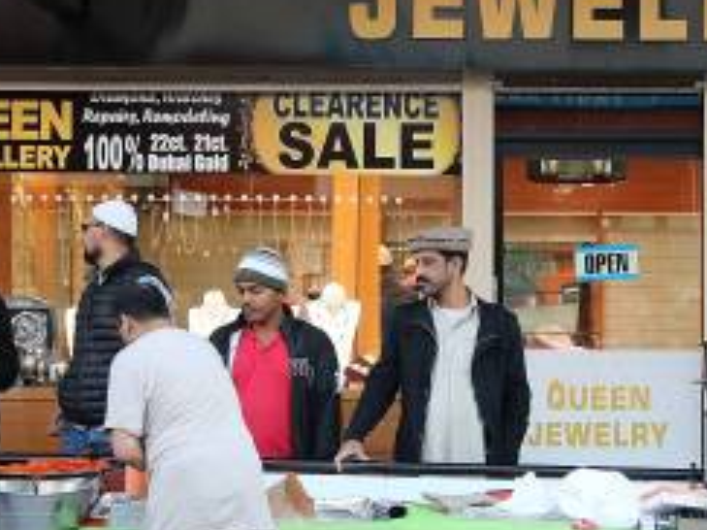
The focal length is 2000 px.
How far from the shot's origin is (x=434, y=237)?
28.6 ft

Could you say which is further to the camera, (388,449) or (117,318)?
(388,449)

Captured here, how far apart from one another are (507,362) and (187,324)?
330 centimetres

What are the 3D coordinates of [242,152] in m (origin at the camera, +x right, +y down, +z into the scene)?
(-0.63, -0.64, 11.62)

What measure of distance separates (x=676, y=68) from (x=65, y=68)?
11.3 feet

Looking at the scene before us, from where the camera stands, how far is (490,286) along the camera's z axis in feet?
37.5

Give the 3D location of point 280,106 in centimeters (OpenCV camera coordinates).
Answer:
(-41, -90, 1160)

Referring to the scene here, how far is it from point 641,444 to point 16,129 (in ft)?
14.1

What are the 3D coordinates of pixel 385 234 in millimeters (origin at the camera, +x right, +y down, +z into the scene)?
(185, -176, 11590)

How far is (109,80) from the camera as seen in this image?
11663 mm

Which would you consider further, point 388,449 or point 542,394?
point 388,449

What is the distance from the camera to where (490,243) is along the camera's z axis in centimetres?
1138

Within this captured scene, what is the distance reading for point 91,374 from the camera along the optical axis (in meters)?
9.11

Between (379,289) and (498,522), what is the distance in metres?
3.91

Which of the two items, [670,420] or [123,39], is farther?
[123,39]

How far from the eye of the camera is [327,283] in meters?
11.6

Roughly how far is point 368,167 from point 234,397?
4.11 meters

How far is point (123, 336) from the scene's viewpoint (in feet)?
26.4

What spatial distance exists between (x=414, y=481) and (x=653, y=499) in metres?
1.08

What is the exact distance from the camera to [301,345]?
28.9 feet

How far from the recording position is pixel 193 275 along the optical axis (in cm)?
1174
